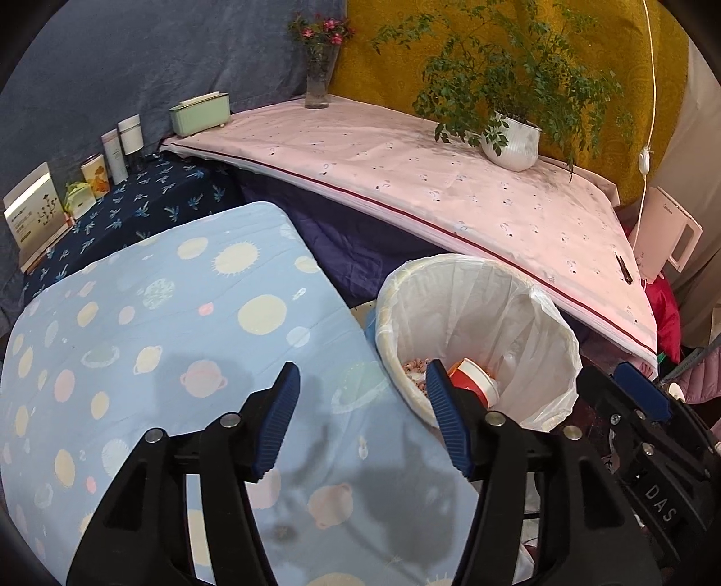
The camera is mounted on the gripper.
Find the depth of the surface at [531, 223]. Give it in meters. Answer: 0.409
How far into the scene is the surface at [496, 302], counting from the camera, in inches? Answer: 14.7
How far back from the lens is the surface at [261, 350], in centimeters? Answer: 25.6
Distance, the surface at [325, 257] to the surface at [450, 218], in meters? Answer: 0.476
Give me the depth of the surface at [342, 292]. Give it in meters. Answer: 0.829
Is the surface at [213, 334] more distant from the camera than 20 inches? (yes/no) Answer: No
